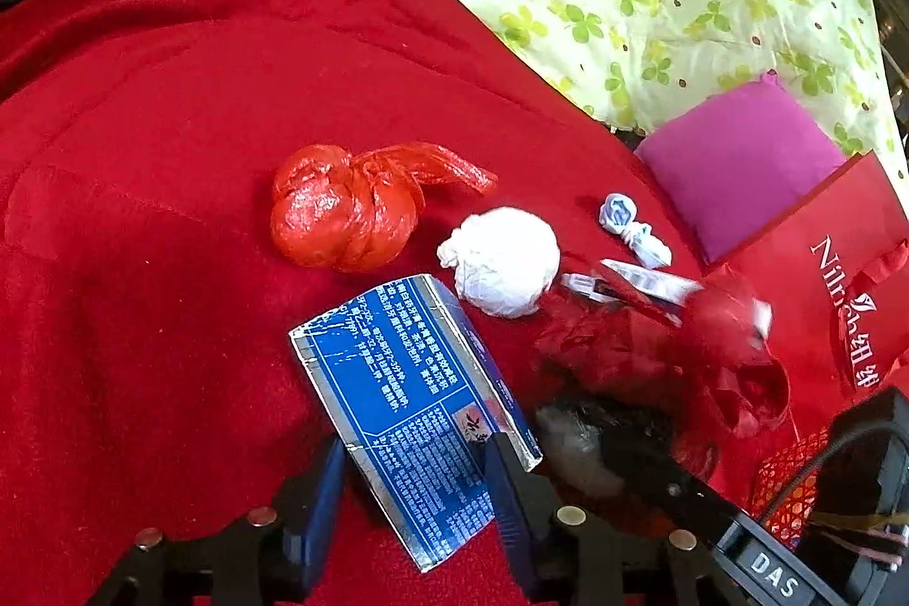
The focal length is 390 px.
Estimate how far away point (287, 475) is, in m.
0.123
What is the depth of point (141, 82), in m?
0.170
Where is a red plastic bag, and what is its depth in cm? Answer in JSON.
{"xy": [344, 211], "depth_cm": 14.3}
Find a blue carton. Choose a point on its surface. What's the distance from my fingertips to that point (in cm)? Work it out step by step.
Where the fingertips would meet: pixel (411, 445), depth ~ 13.1 cm
Blue carton: pixel (404, 376), depth ~ 13.1 cm
Ahead = object depth - fingertip depth = 13.1 - 13.1 = 0.0 cm
Right of the fingertips ~ -0.2 cm
Down from the fingertips ~ -2.4 cm
Straight-line distance = sqrt(ahead**2 + right**2 + down**2) = sqrt(0.0**2 + (-0.2)**2 + (-2.4)**2) = 2.4 cm
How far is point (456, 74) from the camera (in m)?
0.350
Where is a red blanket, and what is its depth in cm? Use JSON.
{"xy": [105, 379], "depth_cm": 10.7}
